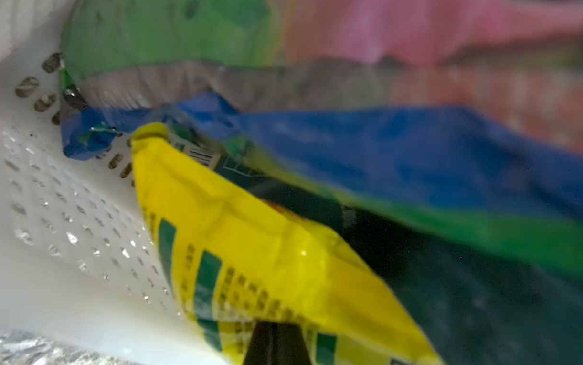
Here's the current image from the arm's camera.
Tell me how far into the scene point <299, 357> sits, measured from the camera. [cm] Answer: 8.0 cm
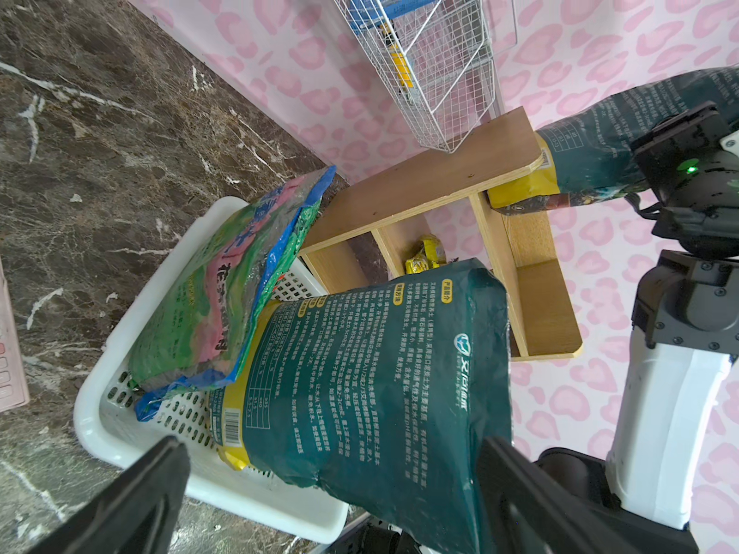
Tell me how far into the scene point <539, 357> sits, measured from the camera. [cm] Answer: 57.3 cm
